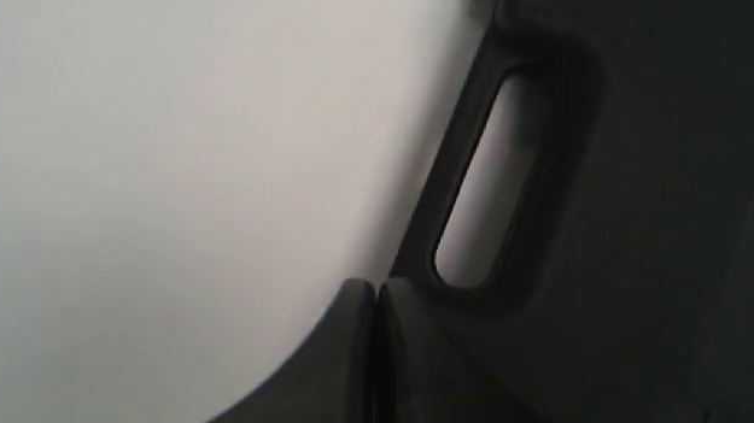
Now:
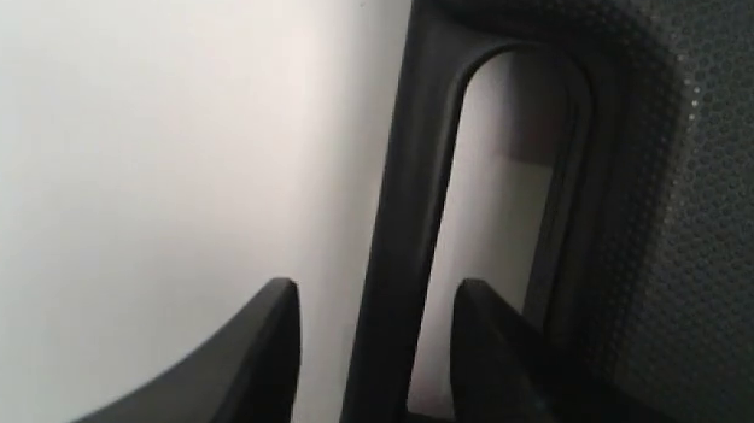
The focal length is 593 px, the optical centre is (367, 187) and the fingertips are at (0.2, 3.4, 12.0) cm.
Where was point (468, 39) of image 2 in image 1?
[507, 57]
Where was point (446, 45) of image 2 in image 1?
[494, 60]
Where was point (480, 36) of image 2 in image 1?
[514, 55]
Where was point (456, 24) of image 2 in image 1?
[502, 48]
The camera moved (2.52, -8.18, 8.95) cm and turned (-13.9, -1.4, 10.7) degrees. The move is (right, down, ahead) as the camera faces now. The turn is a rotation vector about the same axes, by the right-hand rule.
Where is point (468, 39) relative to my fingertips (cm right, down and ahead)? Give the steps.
In image 1: (507, 57)
Lens distortion: small
Corrected for the turn = (507, 57) rotated by (13.9, 1.4, -10.7) degrees = (493, -135)
Shift in y = -135 - 39 = -174 px
Pixels from centre = -135 - 187 = -322 px
Depth = (focal length * move down - pixels from centre * move ahead) / shift = (593 * (-8.18) - (-322) * 8.95) / (-174) = (-4850.74 - (-2881.9)) / (-174) = -1968.84 / (-174) = 11.3 cm
Right of the camera = (x - centre x) * depth / focal length = (468 - 367) * 11.3 / 593 = 1.9 cm
Down from the camera = (y - centre y) * depth / focal length = (39 - 187) * 11.3 / 593 = -2.8 cm
Offset = (right, down, depth) - fingertips = (1.9, -2.8, 11.3) - (0.2, 3.4, 12.0) = (1.7, -6.2, -0.7) cm
Between the fingers? no
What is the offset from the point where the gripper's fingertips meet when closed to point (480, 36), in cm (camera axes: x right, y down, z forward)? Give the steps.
In image 1: (514, 55)
Lens distortion: small
Corrected for the turn = (514, 55) rotated by (13.9, 1.4, -10.7) degrees = (500, -139)
Shift in y = -139 - 36 = -175 px
Pixels from centre = -139 - 187 = -326 px
Depth = (focal length * move down - pixels from centre * move ahead) / shift = (593 * (-8.18) - (-326) * 8.95) / (-175) = (-4850.74 - (-2917.7)) / (-175) = -1933.04 / (-175) = 11.0 cm
Right of the camera = (x - centre x) * depth / focal length = (480 - 367) * 11.0 / 593 = 2.1 cm
Down from the camera = (y - centre y) * depth / focal length = (36 - 187) * 11.0 / 593 = -2.8 cm
Offset = (right, down, depth) - fingertips = (2.1, -2.8, 11.0) - (0.2, 3.4, 12.0) = (1.9, -6.2, -1.0) cm
Between the fingers? no
